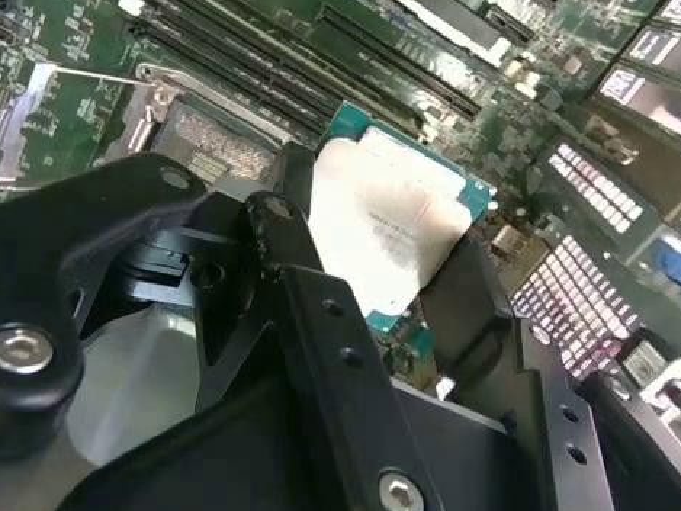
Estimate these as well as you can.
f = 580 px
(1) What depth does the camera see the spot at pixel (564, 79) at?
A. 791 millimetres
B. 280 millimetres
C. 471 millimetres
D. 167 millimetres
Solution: B.
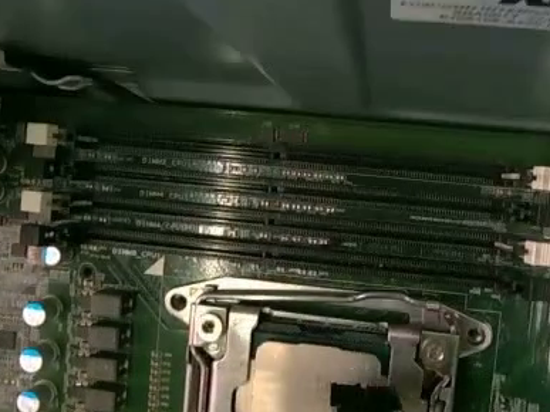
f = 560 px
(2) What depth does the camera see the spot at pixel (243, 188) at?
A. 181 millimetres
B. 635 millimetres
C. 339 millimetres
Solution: A.
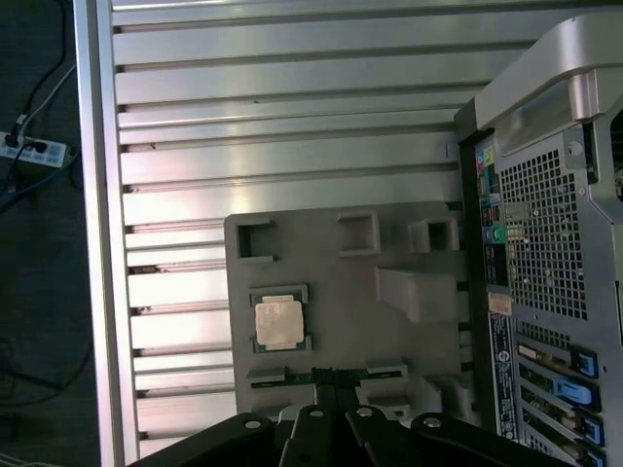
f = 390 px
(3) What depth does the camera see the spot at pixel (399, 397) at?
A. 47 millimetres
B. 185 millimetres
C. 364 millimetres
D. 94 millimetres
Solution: C.
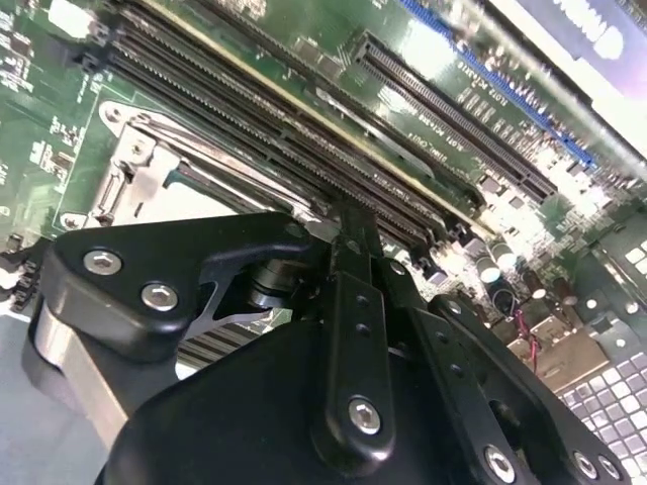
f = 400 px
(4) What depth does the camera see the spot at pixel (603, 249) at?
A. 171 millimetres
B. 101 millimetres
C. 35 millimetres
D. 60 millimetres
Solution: A.
